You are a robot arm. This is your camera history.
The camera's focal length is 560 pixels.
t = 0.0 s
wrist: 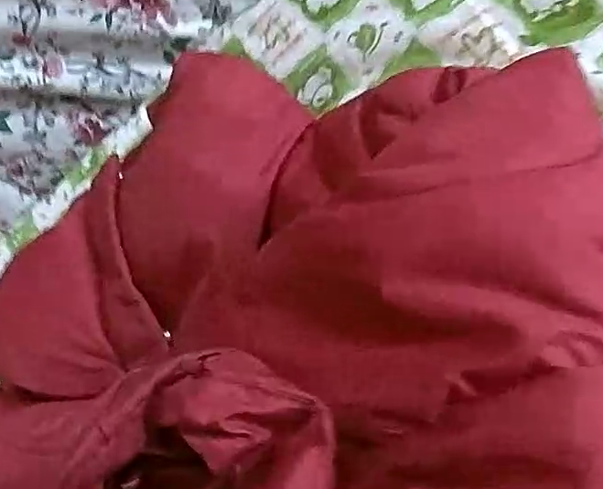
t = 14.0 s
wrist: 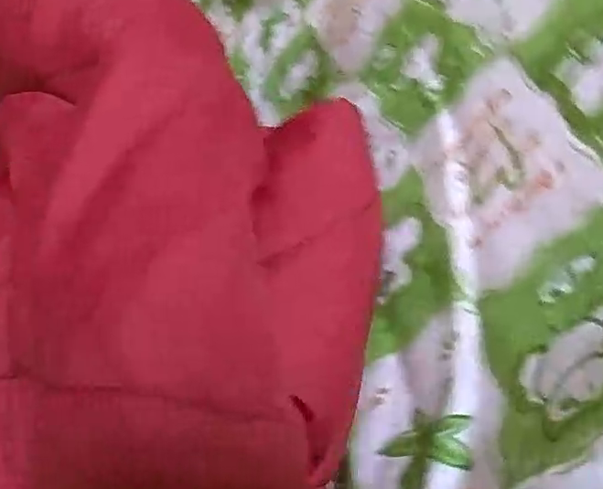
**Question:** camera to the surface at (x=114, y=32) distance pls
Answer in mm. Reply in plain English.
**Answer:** About 128 mm from the camera.

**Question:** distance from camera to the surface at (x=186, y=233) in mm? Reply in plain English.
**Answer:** Approximately 107 mm.

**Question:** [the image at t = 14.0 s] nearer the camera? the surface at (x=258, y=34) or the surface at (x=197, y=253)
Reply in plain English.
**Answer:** The surface at (x=197, y=253) is closest.

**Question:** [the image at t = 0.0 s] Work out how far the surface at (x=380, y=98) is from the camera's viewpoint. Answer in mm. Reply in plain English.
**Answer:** Approximately 215 mm.

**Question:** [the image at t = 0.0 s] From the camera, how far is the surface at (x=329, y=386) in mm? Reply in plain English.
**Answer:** That's 135 mm.

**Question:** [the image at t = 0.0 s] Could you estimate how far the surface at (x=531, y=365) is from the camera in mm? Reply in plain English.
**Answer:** 111 mm from the camera.

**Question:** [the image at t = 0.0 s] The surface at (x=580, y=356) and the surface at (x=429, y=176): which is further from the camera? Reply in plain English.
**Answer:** The surface at (x=429, y=176) is deeper.

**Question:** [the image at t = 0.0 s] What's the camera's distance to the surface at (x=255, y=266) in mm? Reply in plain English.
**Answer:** Approximately 165 mm.

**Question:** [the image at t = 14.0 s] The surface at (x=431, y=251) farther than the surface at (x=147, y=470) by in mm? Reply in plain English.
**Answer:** 47 mm, approximately.

